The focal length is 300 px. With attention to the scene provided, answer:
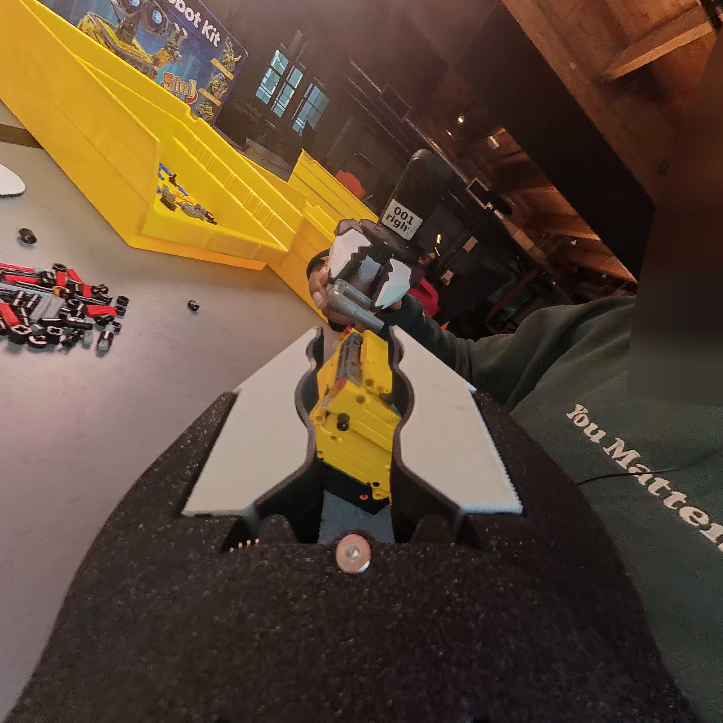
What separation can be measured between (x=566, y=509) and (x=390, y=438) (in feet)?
0.42

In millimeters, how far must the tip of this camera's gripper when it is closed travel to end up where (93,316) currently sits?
193

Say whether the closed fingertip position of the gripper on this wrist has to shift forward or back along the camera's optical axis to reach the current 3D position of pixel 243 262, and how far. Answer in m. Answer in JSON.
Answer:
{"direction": "forward", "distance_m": 0.262}

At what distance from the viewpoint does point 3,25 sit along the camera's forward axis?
0.969 feet

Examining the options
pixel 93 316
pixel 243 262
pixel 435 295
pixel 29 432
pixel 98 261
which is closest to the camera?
pixel 29 432

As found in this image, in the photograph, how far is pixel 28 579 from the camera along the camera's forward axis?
11.0 centimetres

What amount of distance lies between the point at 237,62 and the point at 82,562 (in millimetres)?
724

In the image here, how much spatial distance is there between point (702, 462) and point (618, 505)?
0.06 metres

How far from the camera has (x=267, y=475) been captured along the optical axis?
0.07 meters

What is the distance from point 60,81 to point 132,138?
0.366 feet

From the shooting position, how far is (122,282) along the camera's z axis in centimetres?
25.2

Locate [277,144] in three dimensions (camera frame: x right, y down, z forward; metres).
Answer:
(-1.100, -2.855, 3.982)

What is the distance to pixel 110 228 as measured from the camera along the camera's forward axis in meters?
0.29

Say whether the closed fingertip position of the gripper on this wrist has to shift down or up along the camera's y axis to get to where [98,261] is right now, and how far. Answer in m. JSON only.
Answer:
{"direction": "up", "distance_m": 0.069}

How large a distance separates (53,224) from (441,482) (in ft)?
1.16

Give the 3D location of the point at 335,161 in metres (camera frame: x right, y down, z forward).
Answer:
(-0.390, -3.018, 4.582)

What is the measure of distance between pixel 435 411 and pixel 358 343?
13.9 cm

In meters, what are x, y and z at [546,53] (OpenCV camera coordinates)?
(1.785, -2.978, 2.931)

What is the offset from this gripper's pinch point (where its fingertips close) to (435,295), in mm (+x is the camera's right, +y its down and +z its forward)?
(329, -278, 1190)

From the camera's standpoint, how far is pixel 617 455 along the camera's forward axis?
24.3 cm

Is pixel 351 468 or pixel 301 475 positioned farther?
pixel 351 468

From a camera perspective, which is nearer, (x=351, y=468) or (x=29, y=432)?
(x=29, y=432)

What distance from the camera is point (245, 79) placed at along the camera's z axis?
138.38 inches

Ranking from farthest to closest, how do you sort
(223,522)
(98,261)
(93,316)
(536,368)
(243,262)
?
(243,262), (536,368), (98,261), (93,316), (223,522)

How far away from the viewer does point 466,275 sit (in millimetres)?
1519

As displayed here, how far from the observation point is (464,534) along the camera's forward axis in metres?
0.06

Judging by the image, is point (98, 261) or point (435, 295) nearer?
point (98, 261)
